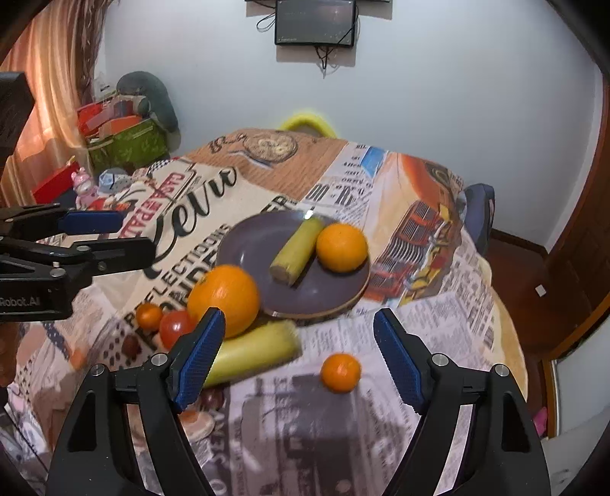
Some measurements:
Of the point at (287, 320) and the point at (318, 176), the one nearer the lens is the point at (287, 320).
The point at (353, 89) is at a depth of 38.7 in.
The point at (270, 313) sits 9.0 in from the camera.
Of the two, the point at (359, 409) and the point at (422, 248), the one nearest the camera is the point at (359, 409).
Seen from the camera, the point at (152, 145) lies at a depth of 48.7 in.
